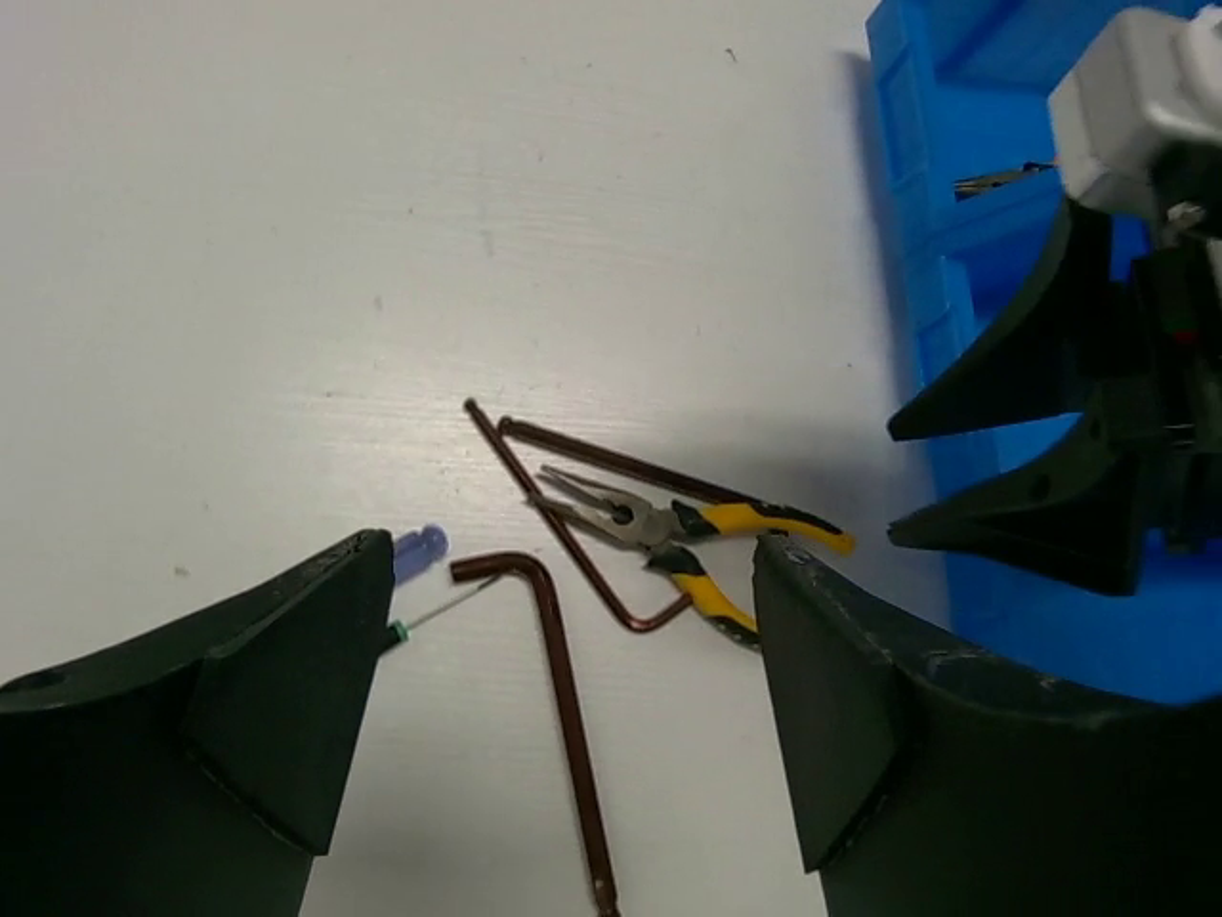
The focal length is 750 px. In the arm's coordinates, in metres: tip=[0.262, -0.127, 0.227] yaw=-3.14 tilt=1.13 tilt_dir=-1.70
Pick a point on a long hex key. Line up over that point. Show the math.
Long hex key: at (489, 564)
Going straight down, the gripper lands at: (469, 601)
Gap right in the image ~ 0.008 m
Gap up in the image ~ 0.017 m
Image right, in the arm's axes = (cos(yaw), sin(yaw)) = (cos(-3.14), sin(-3.14)) = (-1.000, -0.002)
Image up, in the arm's axes = (-sin(yaw), cos(yaw)) = (0.002, -1.000)
Move = gap right * image right + gap up * image up = 0.008 * (-1.000, -0.002) + 0.017 * (0.002, -1.000) = (-0.008, -0.017) m
New position = tip + move = (0.262, -0.127) + (-0.008, -0.017) = (0.254, -0.144) m
Distance to move = sqrt((-0.008)**2 + (-0.017)**2) = 0.019 m
Lined up already (within 0.02 m)? 0.019 < 0.02, so yes
